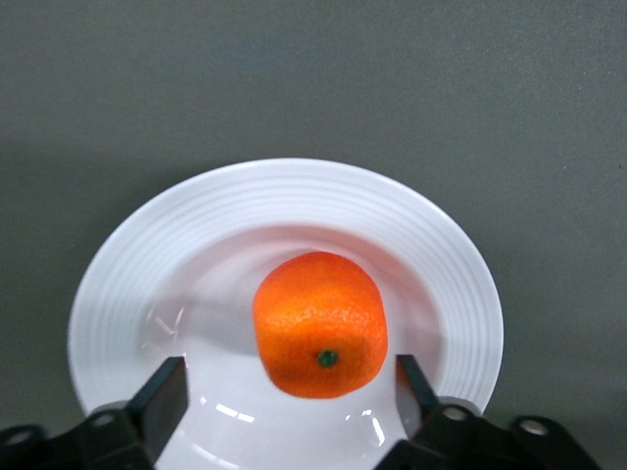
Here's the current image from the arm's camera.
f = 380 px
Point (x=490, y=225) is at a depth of 8.5 inches.
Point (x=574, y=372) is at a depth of 9.9 inches.
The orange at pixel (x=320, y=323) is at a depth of 6.2 inches.
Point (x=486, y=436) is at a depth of 4.1 inches.
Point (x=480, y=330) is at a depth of 8.1 inches.
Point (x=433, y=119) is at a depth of 7.7 inches.
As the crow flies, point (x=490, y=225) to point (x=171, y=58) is 7.4 inches.
